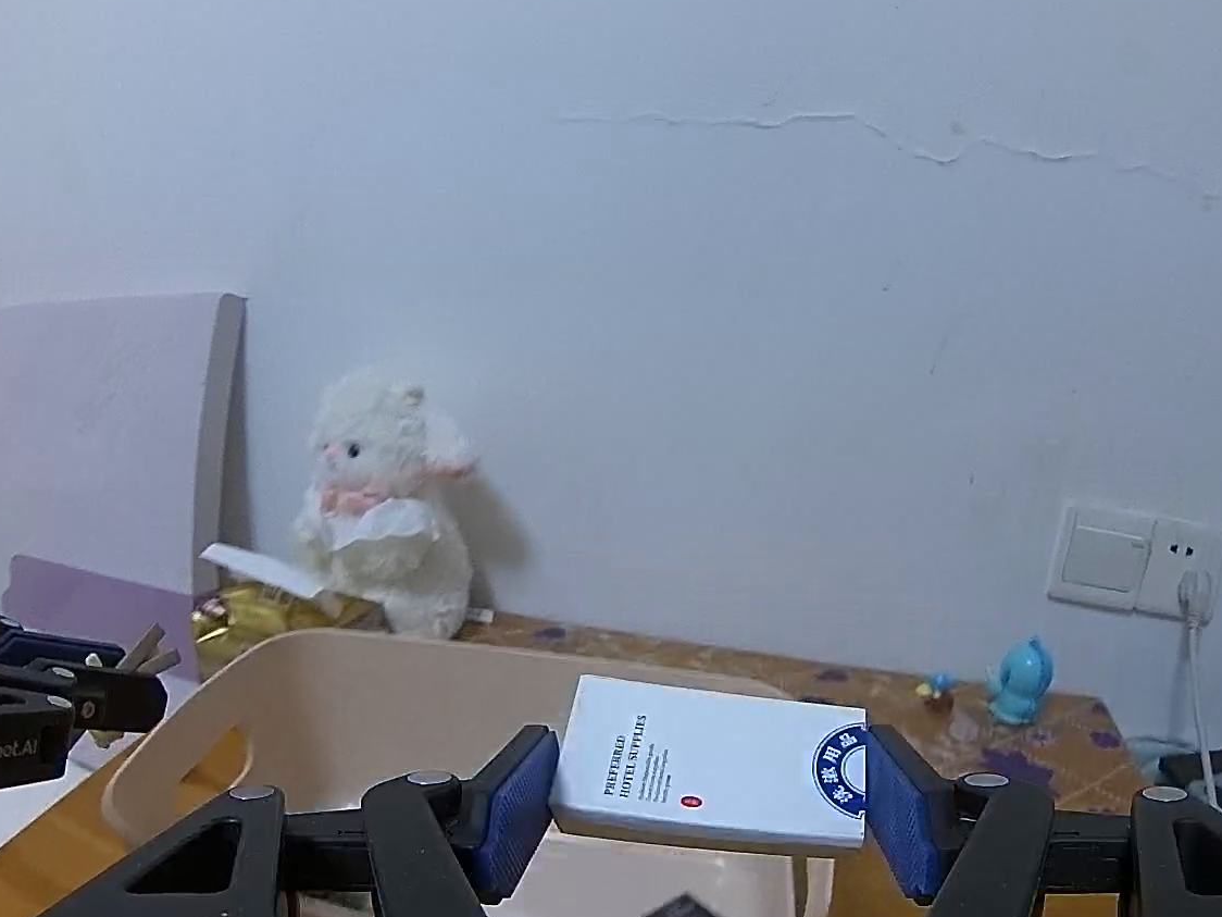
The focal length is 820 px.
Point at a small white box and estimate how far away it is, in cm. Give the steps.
Pixel: (651, 763)
Opposite edges: (561, 751), (863, 787)
Span in the image = √((863 - 561)² + (787 - 751)²) = 304 px
True span ≈ 4.9 cm
Distance from the camera = focal length · true span / span in the image = 820 · 4.9 / 304 = 13.2 cm
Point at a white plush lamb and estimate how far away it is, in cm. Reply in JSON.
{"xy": [374, 527], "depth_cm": 58.0}
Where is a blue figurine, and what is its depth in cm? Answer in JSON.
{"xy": [1020, 684], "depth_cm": 60.2}
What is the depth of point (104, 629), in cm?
68.5
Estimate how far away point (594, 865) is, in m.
0.416
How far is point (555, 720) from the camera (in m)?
0.418
